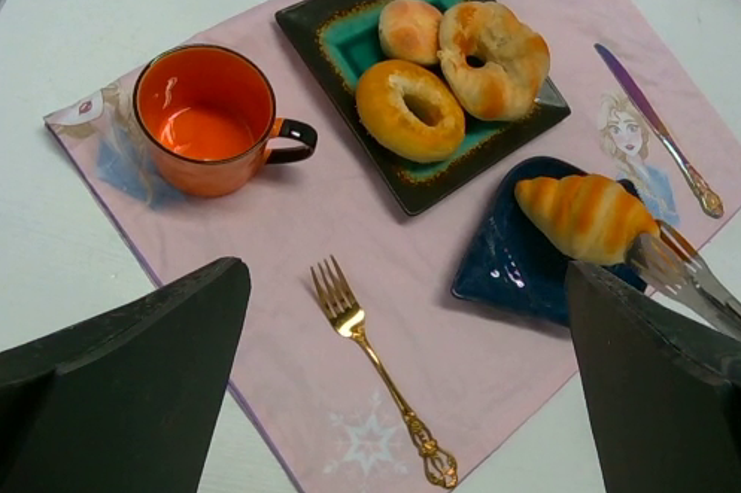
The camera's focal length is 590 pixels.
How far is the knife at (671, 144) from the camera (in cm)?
63.4
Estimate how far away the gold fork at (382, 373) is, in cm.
45.4
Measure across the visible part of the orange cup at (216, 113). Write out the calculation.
True size ≈ 8.9 cm
Edge pixels: (147, 145), (271, 89)
Apparent size = sqrt((271 - 147)^2 + (145 - 89)^2) = 136 px
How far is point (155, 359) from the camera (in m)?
0.102
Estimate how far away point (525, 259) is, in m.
0.502
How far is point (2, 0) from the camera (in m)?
0.442
